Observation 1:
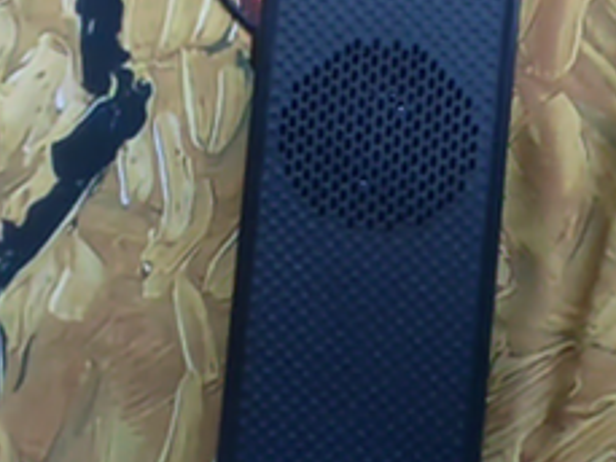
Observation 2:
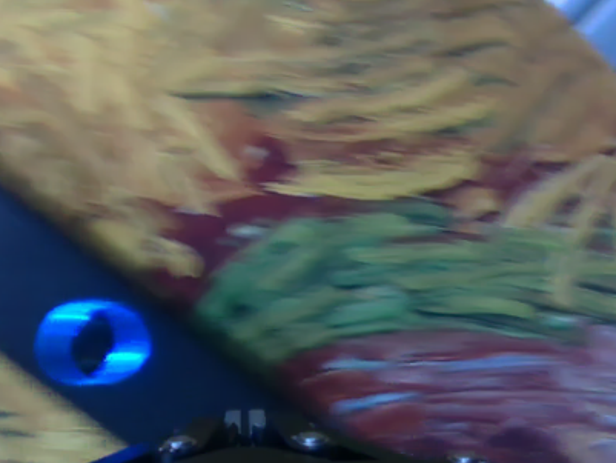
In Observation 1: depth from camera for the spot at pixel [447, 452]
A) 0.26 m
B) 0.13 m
A

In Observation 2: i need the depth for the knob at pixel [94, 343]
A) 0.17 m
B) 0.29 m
B

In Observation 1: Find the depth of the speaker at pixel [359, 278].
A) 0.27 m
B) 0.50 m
A

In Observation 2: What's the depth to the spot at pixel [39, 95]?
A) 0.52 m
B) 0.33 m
B

